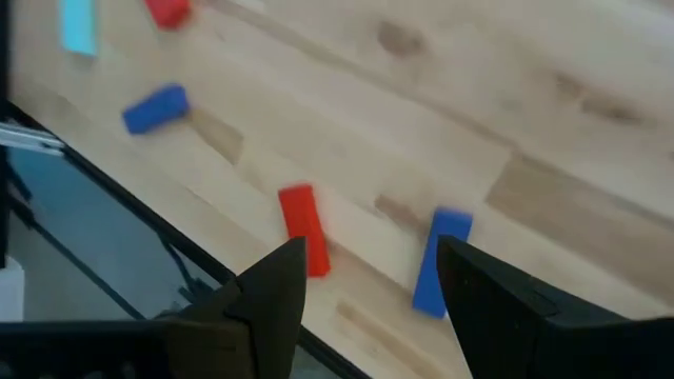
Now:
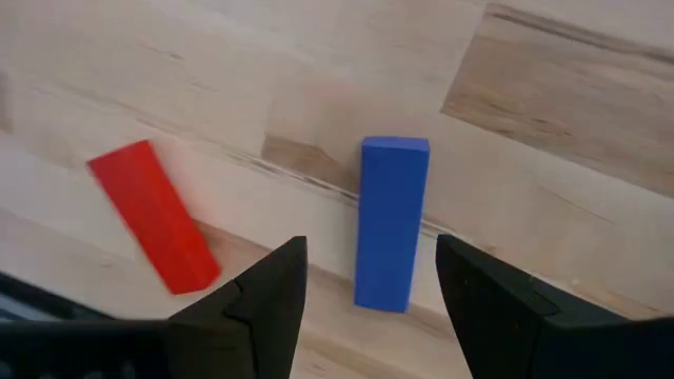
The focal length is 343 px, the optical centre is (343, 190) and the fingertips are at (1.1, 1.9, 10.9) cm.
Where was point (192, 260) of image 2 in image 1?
[318, 258]
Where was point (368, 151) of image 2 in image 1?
[437, 215]
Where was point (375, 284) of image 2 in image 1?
[427, 296]
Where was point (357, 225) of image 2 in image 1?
[422, 258]
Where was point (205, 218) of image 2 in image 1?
[332, 235]
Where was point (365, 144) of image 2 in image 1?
[436, 210]
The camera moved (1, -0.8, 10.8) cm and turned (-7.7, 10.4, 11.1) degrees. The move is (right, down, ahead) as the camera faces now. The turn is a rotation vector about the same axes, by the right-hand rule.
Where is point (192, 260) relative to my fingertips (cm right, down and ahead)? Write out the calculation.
In image 1: (318, 258)
Lens distortion: small
Corrected for the turn = (318, 258) rotated by (7.7, -10.4, -11.1) degrees = (265, 222)
Shift in x = 265 − 192 = 73 px
Pixels from centre = 265 − 343 = -78 px
Depth = (focal length × move right − pixels from centre × move ahead) / shift = (343 × 1 − (-78) × 10.8) / 73 = (343 − (-842.4)) / 73 = 1185.4 / 73 = 16.2 cm
Right of the camera = (x − centre x) × depth / focal length = (192 − 343) × 16.2 / 343 = -7.1 cm
Down from the camera = (y − centre y) × depth / focal length = (260 − 190) × 16.2 / 343 = 3.3 cm
Offset = (right, down, depth) − fingertips = (-7.1, 3.3, 16.2) − (1.1, 1.9, 10.9) = (-8.2, 1.4, 5.3) cm
Would closing now pinch that exact spot? no
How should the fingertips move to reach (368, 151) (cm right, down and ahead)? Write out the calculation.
In image 1: (437, 215)
Lens distortion: small
Corrected for the turn = (437, 215) rotated by (7.7, -10.4, -11.1) degrees = (372, 157)
Shift in y = 157 − 151 = 6 px, too small to triangulate
Estimated depth ≈ 12.5 cm
Right of the camera = (x − centre x) × depth / focal length = (368 − 343) × 12.5 / 343 = 0.9 cm
Down from the camera = (y − centre y) × depth / focal length = (151 − 190) × 12.5 / 343 = -1.4 cm
Offset = (right, down, depth) − fingertips = (0.9, -1.4, 12.5) − (1.1, 1.9, 10.9) = (-0.2, -3.3, 1.6) cm
Would closing now pinch that exact spot? no
